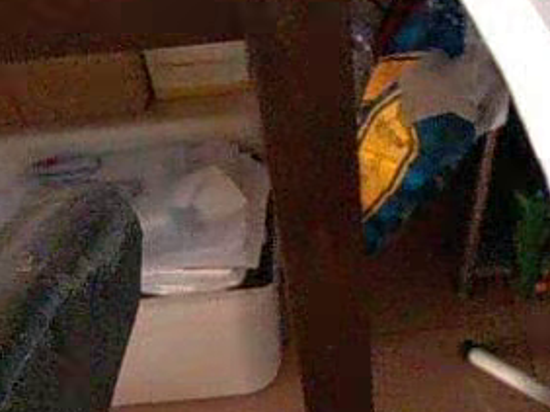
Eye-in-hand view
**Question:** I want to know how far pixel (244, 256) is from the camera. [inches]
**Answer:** Pixel (244, 256) sits about 33.3 in away.

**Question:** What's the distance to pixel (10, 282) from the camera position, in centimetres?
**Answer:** That's 7.6 cm.

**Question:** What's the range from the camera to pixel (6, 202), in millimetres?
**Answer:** Roughly 960 mm.

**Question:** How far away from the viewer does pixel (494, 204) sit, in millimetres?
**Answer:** Looks like 984 mm.

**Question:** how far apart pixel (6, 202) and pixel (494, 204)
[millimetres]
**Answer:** About 601 mm.

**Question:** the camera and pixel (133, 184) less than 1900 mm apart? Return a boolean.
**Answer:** true

